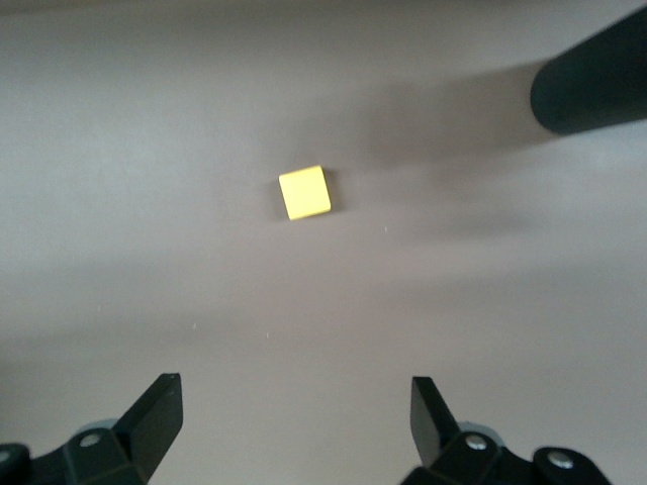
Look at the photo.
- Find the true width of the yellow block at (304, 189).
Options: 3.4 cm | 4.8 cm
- 4.8 cm
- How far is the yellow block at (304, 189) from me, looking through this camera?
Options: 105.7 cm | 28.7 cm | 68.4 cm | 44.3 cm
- 44.3 cm
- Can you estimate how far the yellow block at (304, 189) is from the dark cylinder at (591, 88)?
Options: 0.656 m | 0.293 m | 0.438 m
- 0.293 m
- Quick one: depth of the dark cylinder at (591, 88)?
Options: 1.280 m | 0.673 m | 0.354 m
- 0.354 m
